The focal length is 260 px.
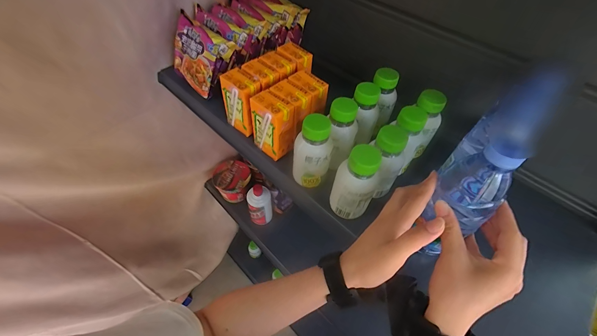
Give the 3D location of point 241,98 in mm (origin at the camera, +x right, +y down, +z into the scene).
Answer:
(-98, -121, 452)

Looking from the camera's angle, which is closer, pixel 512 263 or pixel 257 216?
pixel 512 263

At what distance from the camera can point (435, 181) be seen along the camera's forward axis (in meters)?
0.301

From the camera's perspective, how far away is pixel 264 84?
1.507ft

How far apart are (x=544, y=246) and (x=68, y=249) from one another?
3.434 feet

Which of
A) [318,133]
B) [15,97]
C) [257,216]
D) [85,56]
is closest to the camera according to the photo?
[318,133]

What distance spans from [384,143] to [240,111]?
0.268 m

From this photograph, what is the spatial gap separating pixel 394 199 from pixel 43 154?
2.308 ft

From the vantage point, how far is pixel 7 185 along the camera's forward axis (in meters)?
0.550

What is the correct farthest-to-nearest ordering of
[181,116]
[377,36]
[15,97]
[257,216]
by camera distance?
[257,216]
[181,116]
[377,36]
[15,97]

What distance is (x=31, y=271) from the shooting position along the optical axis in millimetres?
603

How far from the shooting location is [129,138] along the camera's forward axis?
26.69 inches

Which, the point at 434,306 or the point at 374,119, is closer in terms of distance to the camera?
the point at 434,306

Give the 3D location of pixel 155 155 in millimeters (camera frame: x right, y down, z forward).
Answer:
(-432, -36, 788)

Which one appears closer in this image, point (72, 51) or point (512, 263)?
point (512, 263)

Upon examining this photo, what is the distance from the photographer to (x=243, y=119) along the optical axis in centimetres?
48.7

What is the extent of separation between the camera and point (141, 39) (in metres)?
0.565

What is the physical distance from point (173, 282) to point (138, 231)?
373 mm

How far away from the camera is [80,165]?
0.640 m

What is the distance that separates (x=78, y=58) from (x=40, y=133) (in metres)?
0.181

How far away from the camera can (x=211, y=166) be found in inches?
38.97

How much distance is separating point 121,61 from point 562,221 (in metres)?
0.895

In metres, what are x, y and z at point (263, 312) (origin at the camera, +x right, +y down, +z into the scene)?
(-0.042, 0.175, 0.316)
